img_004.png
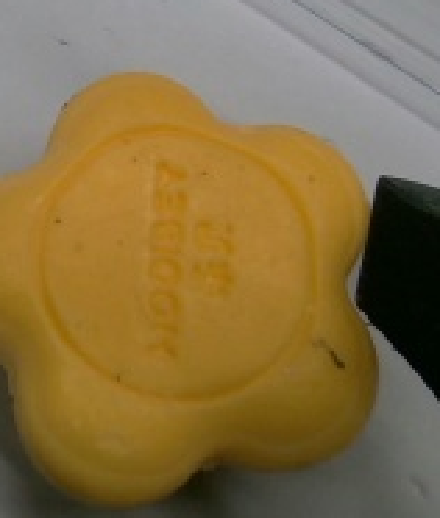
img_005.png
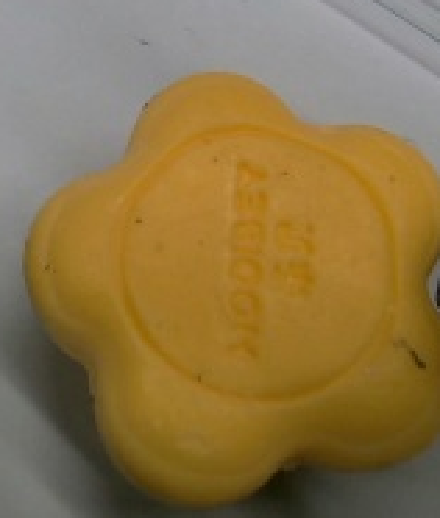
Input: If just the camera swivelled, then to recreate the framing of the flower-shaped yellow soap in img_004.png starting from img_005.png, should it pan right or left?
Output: right
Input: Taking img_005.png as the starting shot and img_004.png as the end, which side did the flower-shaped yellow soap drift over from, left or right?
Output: right
